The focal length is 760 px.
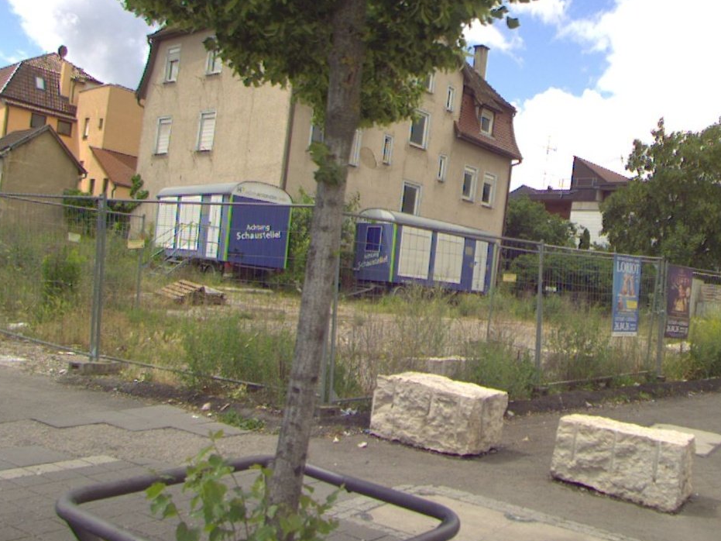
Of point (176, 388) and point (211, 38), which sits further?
point (176, 388)

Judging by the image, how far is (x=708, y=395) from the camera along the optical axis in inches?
448

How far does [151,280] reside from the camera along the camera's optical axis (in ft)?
76.1

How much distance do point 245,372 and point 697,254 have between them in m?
39.3

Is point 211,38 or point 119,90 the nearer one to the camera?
point 211,38

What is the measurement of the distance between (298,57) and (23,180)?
36917 millimetres

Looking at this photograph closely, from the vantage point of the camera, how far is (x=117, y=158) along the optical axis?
195 ft

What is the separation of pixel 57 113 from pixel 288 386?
61.7 meters

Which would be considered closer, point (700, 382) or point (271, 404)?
point (271, 404)

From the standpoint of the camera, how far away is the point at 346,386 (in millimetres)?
7708

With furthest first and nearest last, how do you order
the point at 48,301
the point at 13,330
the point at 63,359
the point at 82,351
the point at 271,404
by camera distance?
1. the point at 48,301
2. the point at 13,330
3. the point at 82,351
4. the point at 63,359
5. the point at 271,404

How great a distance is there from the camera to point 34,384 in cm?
846

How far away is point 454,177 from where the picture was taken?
1332 inches

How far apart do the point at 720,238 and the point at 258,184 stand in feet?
83.4

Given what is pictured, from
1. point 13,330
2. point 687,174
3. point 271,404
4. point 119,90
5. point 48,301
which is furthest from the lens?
point 119,90

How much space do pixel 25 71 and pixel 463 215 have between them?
143ft

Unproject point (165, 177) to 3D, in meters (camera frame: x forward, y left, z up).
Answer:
(33.60, 8.06, 3.74)

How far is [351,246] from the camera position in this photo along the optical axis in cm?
291

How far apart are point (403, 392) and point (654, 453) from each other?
2.31 m

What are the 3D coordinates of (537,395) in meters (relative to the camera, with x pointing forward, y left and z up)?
(9.57, -2.29, -1.54)

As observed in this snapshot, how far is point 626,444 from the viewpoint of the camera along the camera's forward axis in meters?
5.60

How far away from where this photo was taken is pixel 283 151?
91.0 feet

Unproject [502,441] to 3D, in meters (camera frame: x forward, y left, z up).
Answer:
(6.81, -1.29, -1.49)
